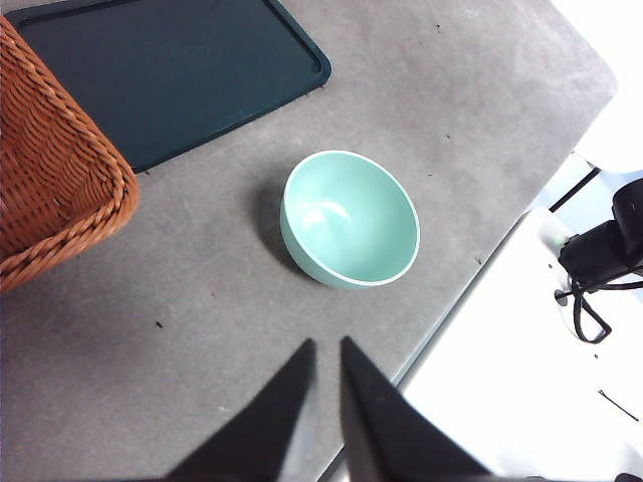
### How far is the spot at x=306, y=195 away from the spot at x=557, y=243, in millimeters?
331 mm

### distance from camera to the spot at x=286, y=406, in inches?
3.4 in

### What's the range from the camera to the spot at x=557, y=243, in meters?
0.549 m

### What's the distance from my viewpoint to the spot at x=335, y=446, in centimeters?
33.4 cm

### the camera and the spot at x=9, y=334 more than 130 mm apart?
yep

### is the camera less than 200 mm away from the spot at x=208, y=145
nope

